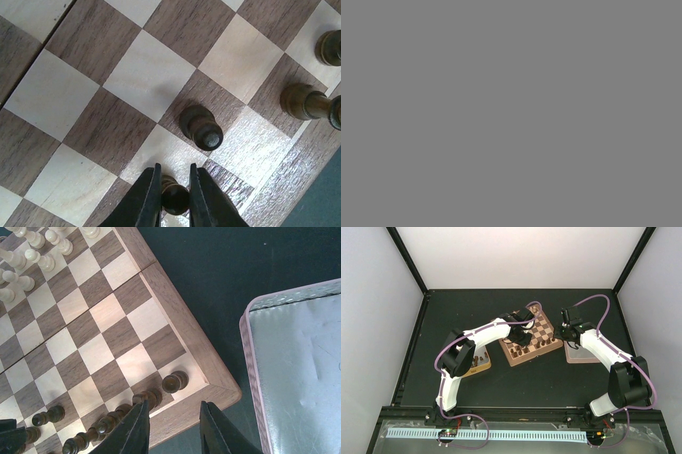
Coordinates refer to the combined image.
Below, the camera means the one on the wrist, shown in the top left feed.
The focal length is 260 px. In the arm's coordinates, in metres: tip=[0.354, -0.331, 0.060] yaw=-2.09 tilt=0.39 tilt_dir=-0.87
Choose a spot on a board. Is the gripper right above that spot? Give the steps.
Board: at (292, 175)
Going straight down, the gripper lands at: (169, 157)
Error right in the image ≈ 0.063 m
Error up in the image ≈ -0.013 m
Image right, in the arm's axes = (cos(yaw), sin(yaw)) = (cos(-2.09), sin(-2.09)) = (-0.496, -0.868)
Image up, in the arm's axes = (-sin(yaw), cos(yaw)) = (0.868, -0.496)
Move = error right × image right + error up × image up = 0.063 × (-0.496, -0.868) + (-0.013) × (0.868, -0.496) = (-0.043, -0.048) m
New position = tip + move = (0.354, -0.331) + (-0.043, -0.048) = (0.311, -0.379) m
Distance to move = √((-0.043)² + (-0.048)²) = 0.064 m
Lined up (within 0.02 m)? 0.064 ≥ 0.02, so no
